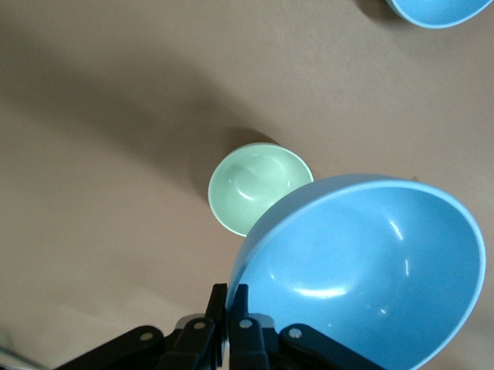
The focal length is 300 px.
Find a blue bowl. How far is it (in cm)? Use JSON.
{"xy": [371, 260], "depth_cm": 18.0}
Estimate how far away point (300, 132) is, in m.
0.400
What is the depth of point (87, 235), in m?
0.456
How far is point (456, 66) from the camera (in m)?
0.370
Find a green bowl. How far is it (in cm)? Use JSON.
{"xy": [258, 173], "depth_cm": 40.1}
